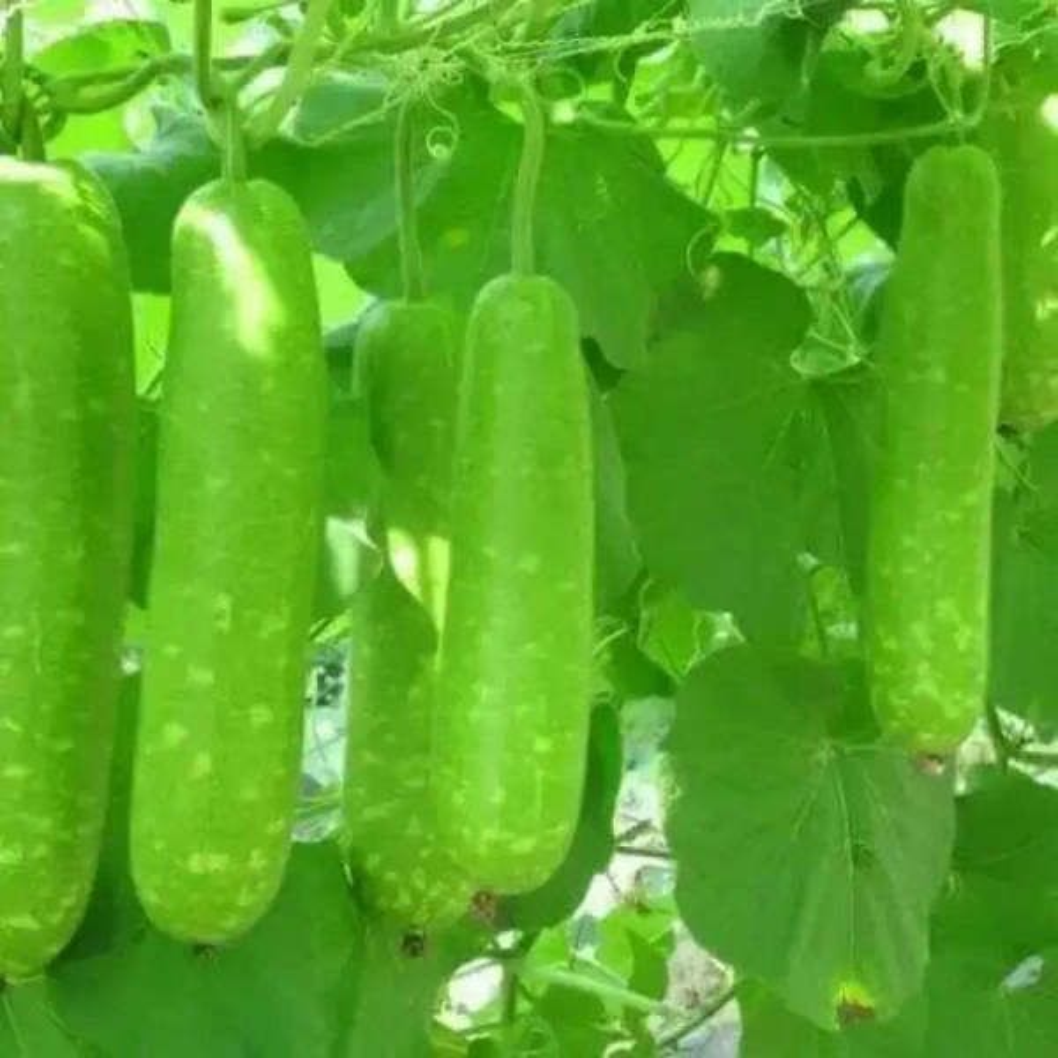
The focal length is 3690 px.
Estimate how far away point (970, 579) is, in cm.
184.6
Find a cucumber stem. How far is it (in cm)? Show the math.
Position in the image: (408, 208)
Edges: (404, 101), (413, 300)
Size in pixels = sqrt((413 - 404)^2 + (300 - 101)^2) = 199 px
Real size: about 9.9 cm
Depth = focal length * real size / size in pixels = 3690 * 9.9 / 199 = 183.6 cm
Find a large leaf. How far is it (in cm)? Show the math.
Position in the image: (723, 450)
Edges: (723, 256), (748, 633)
Size in pixels = sqrt((748 - 723)^2 + (633 - 256)^2) = 378 px
Real size: about 22.3 cm
Depth = focal length * real size / size in pixels = 3690 * 22.3 / 378 = 217.7 cm
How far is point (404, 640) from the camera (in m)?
1.74
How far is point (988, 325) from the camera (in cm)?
187.8
